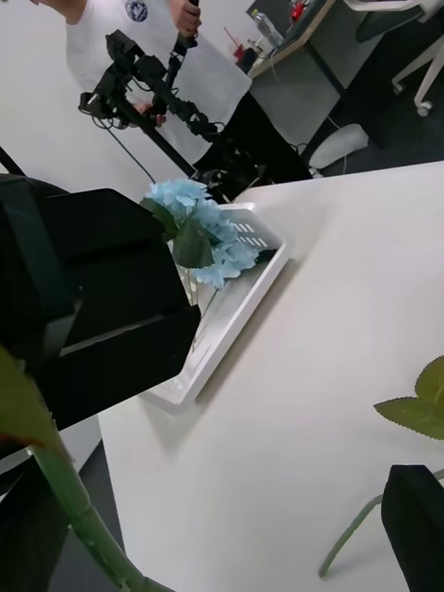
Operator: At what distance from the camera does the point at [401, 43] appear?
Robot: About 2433 millimetres.
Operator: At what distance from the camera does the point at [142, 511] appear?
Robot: About 563 millimetres.
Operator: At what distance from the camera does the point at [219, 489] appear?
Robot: About 468 millimetres.
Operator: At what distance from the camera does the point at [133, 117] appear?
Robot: About 1053 millimetres.
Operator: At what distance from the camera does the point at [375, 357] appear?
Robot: About 404 millimetres.
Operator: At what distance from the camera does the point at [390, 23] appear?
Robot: About 1606 millimetres.
